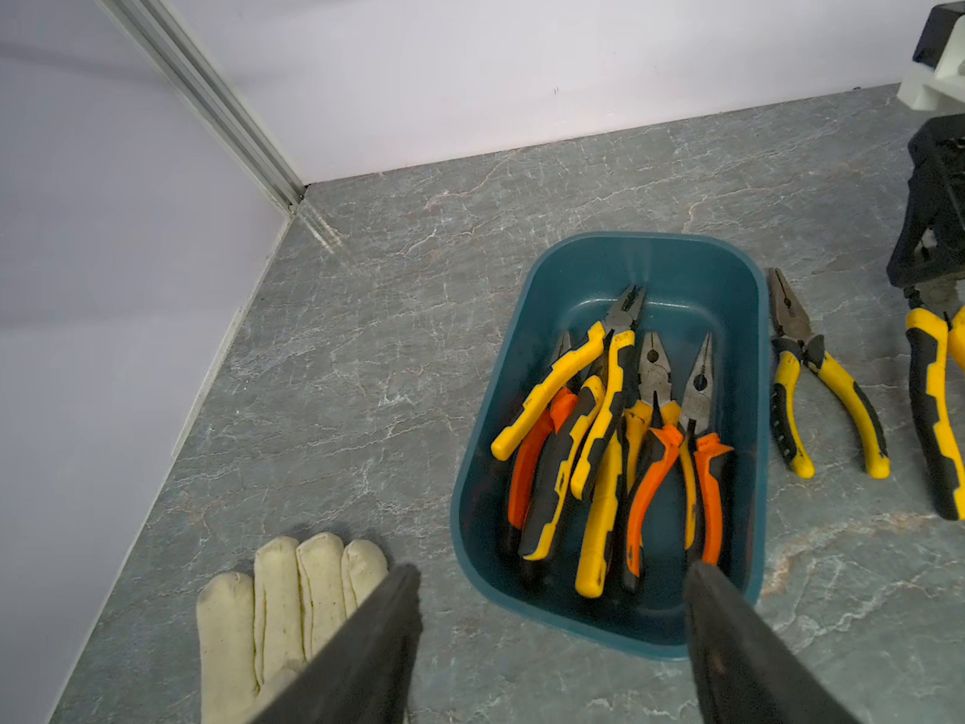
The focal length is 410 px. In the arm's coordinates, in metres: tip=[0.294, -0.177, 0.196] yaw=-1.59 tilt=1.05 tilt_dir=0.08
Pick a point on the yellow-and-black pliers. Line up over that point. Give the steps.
Yellow-and-black pliers: pixel (942, 320)
Going straight down, the gripper lands at: (595, 615)
Gap right in the image: about 0.211 m
Gap up in the image: about 0.131 m
Image right, in the arm's axes = (cos(yaw), sin(yaw)) = (cos(-1.59), sin(-1.59)) = (-0.019, -1.000)
Image up, in the arm's axes = (-sin(yaw), cos(yaw)) = (1.000, -0.019)
Move = gap right * image right + gap up * image up = 0.211 * (-0.019, -1.000) + 0.131 * (1.000, -0.019) = (0.127, -0.213) m
New position = tip + move = (0.294, -0.177) + (0.127, -0.213) = (0.421, -0.390) m
Length of the move = sqrt(0.127^2 + (-0.213)^2) = 0.248 m
Lined up before moving (within 0.02 m)? 0.248 >= 0.02, so no
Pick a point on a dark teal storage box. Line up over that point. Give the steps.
Dark teal storage box: pixel (701, 277)
Going straight down, the gripper lands at: (595, 615)
Gap right in the image: about 0.098 m
Gap up in the image: about 0.208 m
Image right, in the arm's axes = (cos(yaw), sin(yaw)) = (cos(-1.59), sin(-1.59)) = (-0.019, -1.000)
Image up, in the arm's axes = (-sin(yaw), cos(yaw)) = (1.000, -0.019)
Move = gap right * image right + gap up * image up = 0.098 * (-0.019, -1.000) + 0.208 * (1.000, -0.019) = (0.206, -0.102) m
New position = tip + move = (0.294, -0.177) + (0.206, -0.102) = (0.500, -0.279) m
Length of the move = sqrt(0.206^2 + (-0.102)^2) = 0.230 m
Lined up before moving (within 0.02 m)? 0.230 >= 0.02, so no
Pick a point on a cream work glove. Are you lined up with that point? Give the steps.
Cream work glove: pixel (266, 622)
Going straight down, the gripper lands at: (595, 615)
Gap right in the image: about -0.227 m
Gap up in the image: about -0.001 m
Image right, in the arm's axes = (cos(yaw), sin(yaw)) = (cos(-1.59), sin(-1.59)) = (-0.019, -1.000)
Image up, in the arm's axes = (-sin(yaw), cos(yaw)) = (1.000, -0.019)
Move = gap right * image right + gap up * image up = -0.227 * (-0.019, -1.000) + (-0.001) * (1.000, -0.019) = (0.003, 0.227) m
New position = tip + move = (0.294, -0.177) + (0.003, 0.227) = (0.297, 0.050) m
Length of the move = sqrt(0.003^2 + 0.227^2) = 0.227 m
Lined up (within 0.02 m)? 0.227 >= 0.02, so no
